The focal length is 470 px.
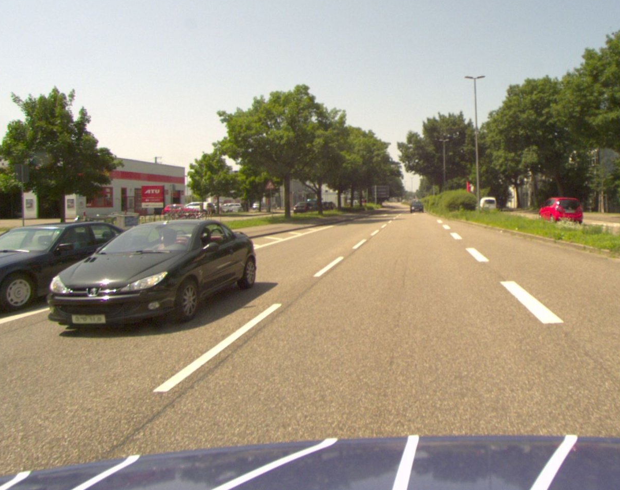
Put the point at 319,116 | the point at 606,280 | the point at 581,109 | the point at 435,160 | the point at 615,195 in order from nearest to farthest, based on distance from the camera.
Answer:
1. the point at 606,280
2. the point at 581,109
3. the point at 319,116
4. the point at 615,195
5. the point at 435,160

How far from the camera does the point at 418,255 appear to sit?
13.6 metres

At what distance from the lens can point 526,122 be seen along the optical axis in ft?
156

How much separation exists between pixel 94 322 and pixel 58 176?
97.6 feet

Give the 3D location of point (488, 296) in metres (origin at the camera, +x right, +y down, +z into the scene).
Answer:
(3.05, 0.90, 7.56)

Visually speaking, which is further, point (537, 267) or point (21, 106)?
point (21, 106)

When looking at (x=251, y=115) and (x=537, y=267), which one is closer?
(x=537, y=267)

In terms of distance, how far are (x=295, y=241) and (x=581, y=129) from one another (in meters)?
23.0

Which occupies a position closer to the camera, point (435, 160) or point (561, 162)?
point (561, 162)

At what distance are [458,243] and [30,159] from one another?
94.0ft

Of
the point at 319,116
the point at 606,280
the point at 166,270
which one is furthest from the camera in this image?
the point at 319,116

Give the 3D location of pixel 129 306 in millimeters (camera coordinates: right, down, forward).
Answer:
(-2056, 710, 6358)

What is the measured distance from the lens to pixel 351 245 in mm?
18032

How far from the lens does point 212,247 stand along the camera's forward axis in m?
8.96

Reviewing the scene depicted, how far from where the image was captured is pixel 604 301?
6.46 metres

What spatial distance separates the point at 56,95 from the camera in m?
32.9

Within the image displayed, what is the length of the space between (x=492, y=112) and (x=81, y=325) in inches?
2152

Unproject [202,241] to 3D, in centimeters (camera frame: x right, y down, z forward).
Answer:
(-168, -9, 854)

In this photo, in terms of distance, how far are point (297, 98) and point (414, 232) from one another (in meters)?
18.9

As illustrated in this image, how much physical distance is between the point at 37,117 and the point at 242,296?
2785 centimetres

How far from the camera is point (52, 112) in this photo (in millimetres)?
32835

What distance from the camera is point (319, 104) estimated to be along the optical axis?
38345 millimetres

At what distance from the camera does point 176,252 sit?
769 centimetres
